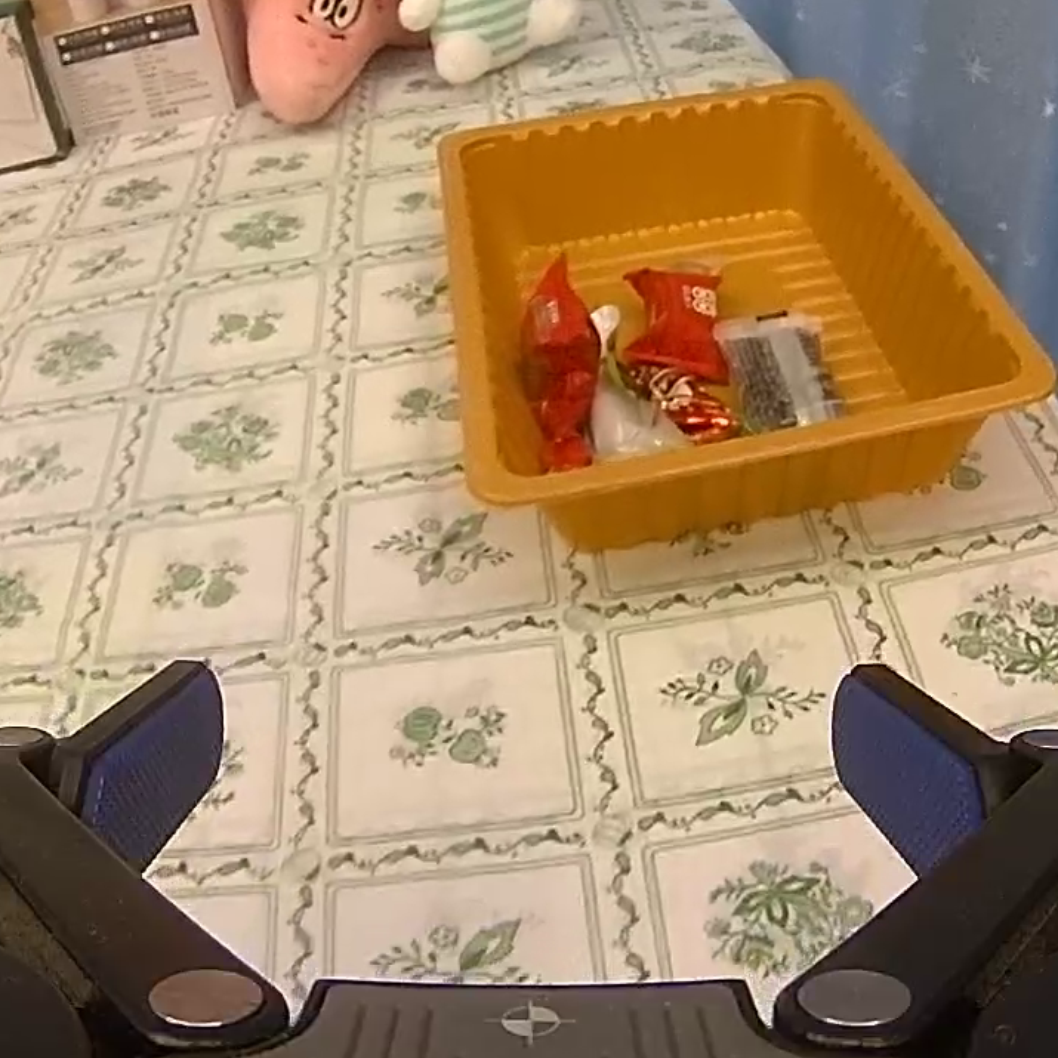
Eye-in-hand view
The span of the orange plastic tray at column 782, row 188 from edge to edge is 21 cm.
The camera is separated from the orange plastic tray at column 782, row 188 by 57 cm.
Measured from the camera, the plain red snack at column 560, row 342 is 43 cm away.
